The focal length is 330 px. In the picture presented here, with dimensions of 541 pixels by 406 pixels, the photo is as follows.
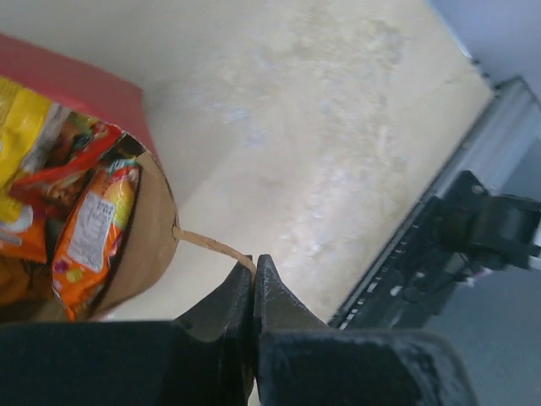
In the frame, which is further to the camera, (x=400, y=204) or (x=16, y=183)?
(x=400, y=204)

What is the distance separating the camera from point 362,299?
0.472 m

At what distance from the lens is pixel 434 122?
51.0 centimetres

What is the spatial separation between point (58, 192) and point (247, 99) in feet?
0.787

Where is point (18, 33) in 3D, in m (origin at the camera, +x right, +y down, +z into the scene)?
(-0.272, -0.183, 0.345)

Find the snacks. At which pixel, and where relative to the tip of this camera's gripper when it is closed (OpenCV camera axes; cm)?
(84, 224), offset (-14.2, -1.0, 10.8)

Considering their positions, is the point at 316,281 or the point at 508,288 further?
the point at 508,288

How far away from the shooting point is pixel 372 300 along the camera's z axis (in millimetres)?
475

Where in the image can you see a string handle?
(211, 245)

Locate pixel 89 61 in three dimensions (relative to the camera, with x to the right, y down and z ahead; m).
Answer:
(-0.209, -0.162, 0.365)

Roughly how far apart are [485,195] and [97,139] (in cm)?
55.2

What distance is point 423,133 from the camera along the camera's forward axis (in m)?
0.504

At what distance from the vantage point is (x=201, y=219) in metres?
0.405

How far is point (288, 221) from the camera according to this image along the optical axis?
439 millimetres

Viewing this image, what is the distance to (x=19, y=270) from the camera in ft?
0.997

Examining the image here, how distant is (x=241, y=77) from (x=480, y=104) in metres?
0.402

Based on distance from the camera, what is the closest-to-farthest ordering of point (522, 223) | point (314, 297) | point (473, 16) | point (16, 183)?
point (16, 183)
point (522, 223)
point (314, 297)
point (473, 16)

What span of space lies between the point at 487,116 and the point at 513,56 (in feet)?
0.332

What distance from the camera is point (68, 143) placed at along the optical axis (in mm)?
290
